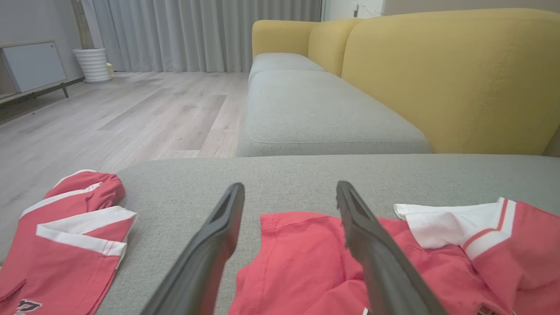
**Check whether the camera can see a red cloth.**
yes

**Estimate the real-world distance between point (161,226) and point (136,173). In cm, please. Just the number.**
18.0

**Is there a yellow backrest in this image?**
yes

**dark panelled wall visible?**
no

